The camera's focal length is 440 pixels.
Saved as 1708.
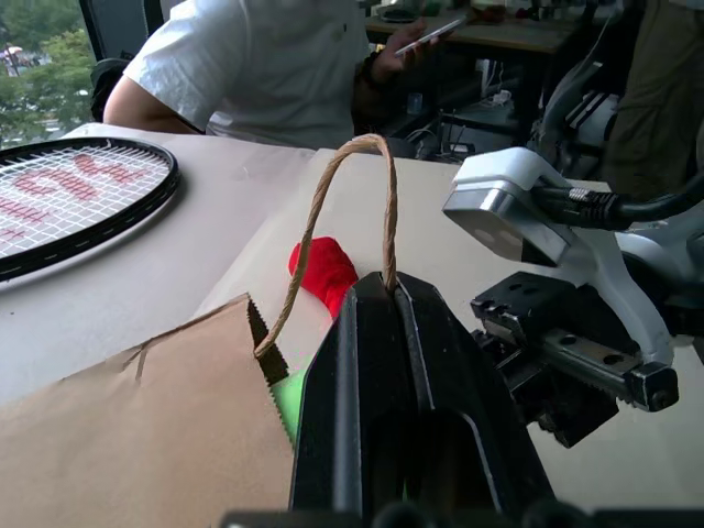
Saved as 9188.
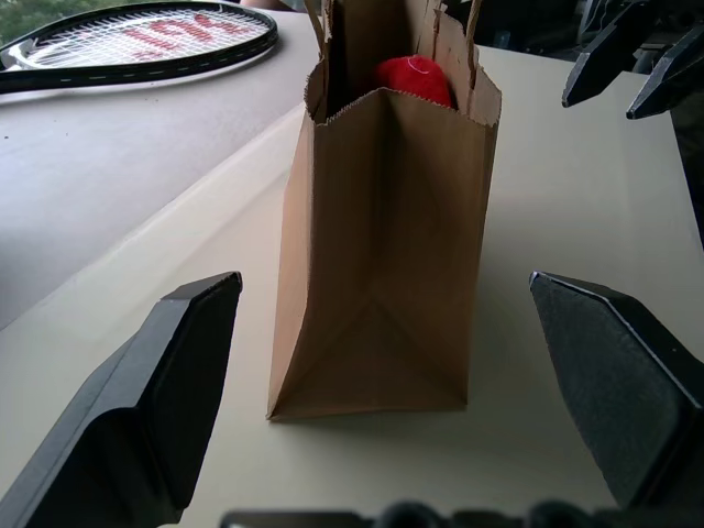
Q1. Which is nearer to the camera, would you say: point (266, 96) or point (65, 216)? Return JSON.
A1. {"result": "point (65, 216)"}

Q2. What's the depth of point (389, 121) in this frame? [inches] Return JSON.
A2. {"result_in": 4.8}

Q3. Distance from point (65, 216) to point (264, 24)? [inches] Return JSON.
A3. {"result_in": 17.1}

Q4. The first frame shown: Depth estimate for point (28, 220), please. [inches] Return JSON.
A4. {"result_in": 15.3}

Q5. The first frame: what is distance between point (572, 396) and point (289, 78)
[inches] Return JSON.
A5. {"result_in": 29.7}

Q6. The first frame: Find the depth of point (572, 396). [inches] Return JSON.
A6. {"result_in": 5.8}

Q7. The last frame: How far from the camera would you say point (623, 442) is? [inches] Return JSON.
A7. {"result_in": 2.8}

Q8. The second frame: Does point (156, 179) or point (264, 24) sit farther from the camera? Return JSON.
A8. {"result": "point (264, 24)"}

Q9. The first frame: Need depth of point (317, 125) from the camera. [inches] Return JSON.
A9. {"result_in": 32.9}

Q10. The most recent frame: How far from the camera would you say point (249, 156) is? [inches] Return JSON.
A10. {"result_in": 14.0}

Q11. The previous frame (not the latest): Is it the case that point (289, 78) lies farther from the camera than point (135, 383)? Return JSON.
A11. {"result": true}

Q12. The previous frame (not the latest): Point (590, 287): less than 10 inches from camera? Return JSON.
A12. {"result": true}

